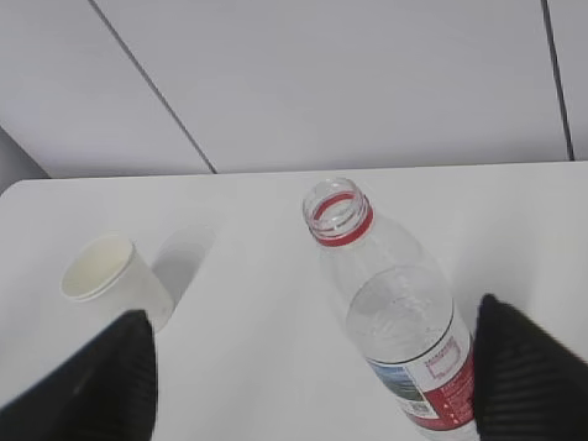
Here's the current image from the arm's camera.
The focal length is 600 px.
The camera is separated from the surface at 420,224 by 544 mm.
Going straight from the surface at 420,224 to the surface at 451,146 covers 97 mm.
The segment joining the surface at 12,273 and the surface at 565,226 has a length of 631 mm.
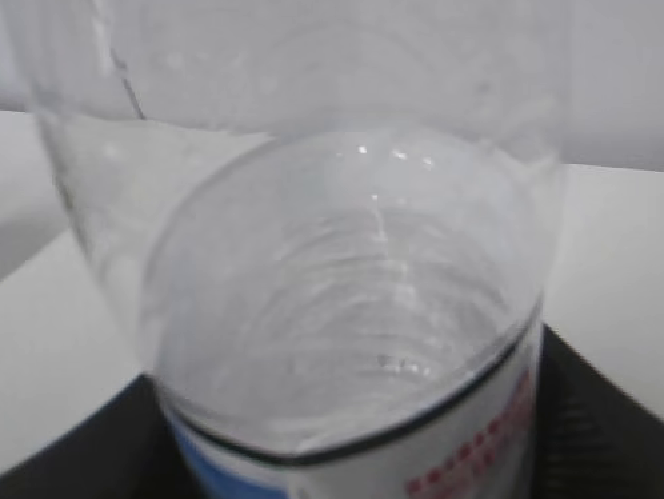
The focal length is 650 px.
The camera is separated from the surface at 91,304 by 357 mm.
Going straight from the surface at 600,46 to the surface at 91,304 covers 298 mm.
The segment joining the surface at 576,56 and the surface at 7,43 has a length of 481 mm.
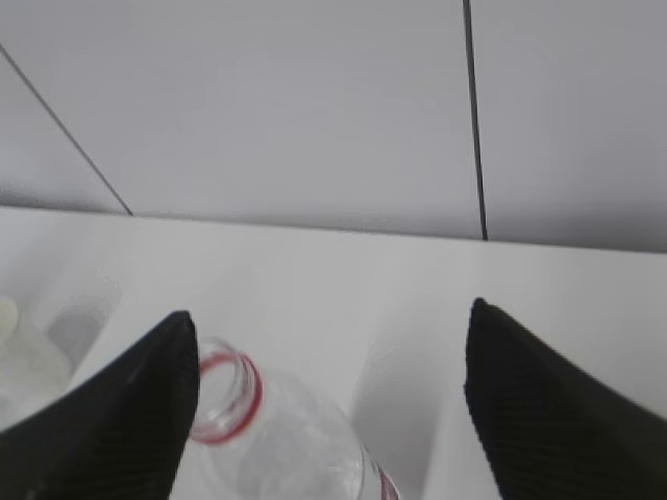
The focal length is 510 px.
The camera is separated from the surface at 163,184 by 566 mm.
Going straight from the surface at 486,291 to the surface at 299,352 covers 162 mm.
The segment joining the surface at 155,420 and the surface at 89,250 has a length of 545 mm.
